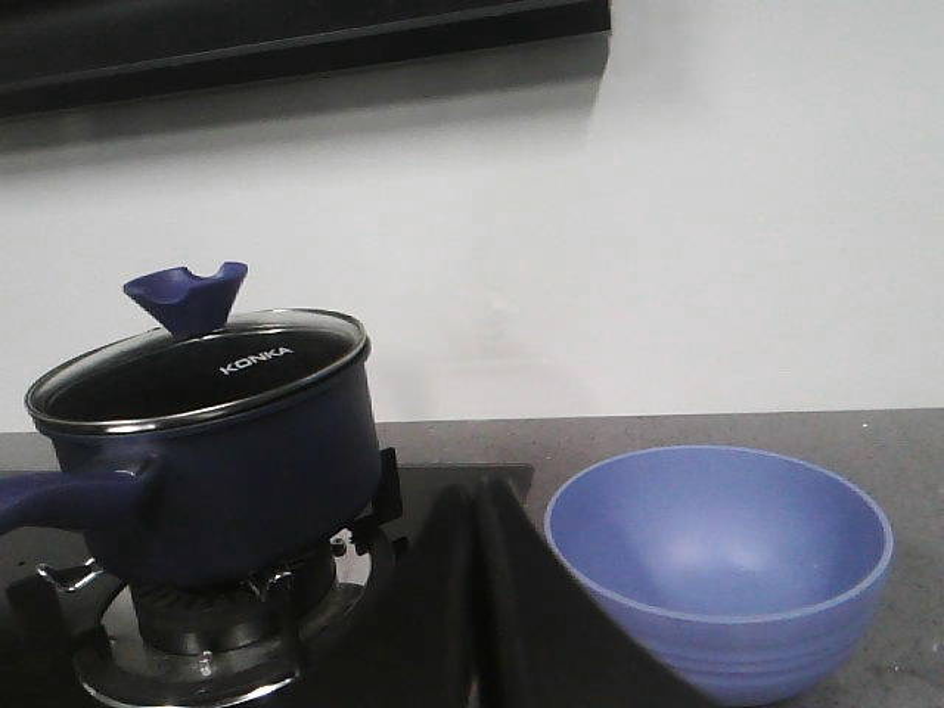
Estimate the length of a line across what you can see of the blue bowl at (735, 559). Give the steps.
True span ≈ 14.7 cm
Edges: (608, 461), (853, 645)
Apparent span = √((853 - 608)² + (645 - 461)²) = 306 px
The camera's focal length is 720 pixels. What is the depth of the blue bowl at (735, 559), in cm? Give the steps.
Depth = focal length × true span / apparent span = 720 × 14.7 / 306 = 34.6 cm
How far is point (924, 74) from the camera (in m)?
0.501
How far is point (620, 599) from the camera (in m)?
0.288
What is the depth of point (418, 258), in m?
0.616
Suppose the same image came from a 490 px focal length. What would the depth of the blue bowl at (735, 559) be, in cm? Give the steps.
Depth = focal length × true span / apparent span = 490 × 14.7 / 306 = 23.5 cm
